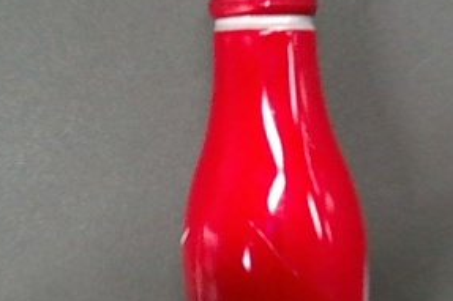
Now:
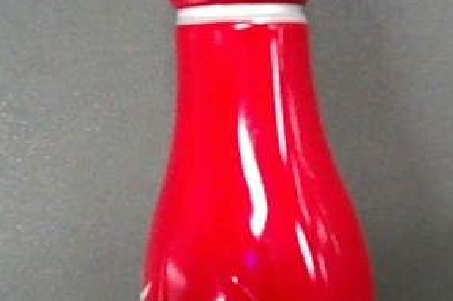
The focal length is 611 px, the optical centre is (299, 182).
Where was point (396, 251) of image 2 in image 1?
[392, 217]
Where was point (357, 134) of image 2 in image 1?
[361, 121]
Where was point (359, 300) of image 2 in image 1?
[363, 246]
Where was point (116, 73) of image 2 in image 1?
[166, 67]
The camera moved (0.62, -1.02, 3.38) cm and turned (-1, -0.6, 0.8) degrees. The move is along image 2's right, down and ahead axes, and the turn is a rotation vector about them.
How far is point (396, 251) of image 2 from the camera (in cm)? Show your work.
In image 1: (392, 217)
Lens distortion: small
With the camera's turn undone = (392, 217) rotated by (1, 0.6, -0.8) degrees = (399, 205)
Shift in y = 205 − 251 = -46 px
Pixels from centre = 205 − 182 = 23 px
Depth = (focal length × move down − pixels from centre × move ahead) / shift = (611 × (-1.02) − 23 × 3.38) / (-46) = (-623.22 − 77.74) / (-46) = -700.96 / (-46) = 15.2 cm
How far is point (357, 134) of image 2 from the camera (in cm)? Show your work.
In image 1: (361, 121)
Lens distortion: small
With the camera's turn undone = (361, 121) rotated by (1, 0.6, -0.8) degrees = (367, 109)
Shift in y = 109 − 134 = -25 px
Pixels from centre = 109 − 182 = -73 px
Depth = (focal length × move down − pixels from centre × move ahead) / shift = (611 × (-1.02) − (-73) × 3.38) / (-25) = (-623.22 − (-246.74)) / (-25) = -376.48 / (-25) = 15.1 cm
